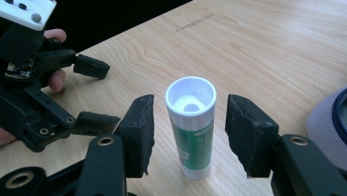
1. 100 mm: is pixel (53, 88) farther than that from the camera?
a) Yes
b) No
a
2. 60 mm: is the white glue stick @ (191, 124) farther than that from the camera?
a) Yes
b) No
a
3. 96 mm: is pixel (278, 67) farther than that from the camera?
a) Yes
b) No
a
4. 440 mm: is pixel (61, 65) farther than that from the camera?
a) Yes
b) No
b
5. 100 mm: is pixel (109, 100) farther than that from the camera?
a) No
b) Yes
b
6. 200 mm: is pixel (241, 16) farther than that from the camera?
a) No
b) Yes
b
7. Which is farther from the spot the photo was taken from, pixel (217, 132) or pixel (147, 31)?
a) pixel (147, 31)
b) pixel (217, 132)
a
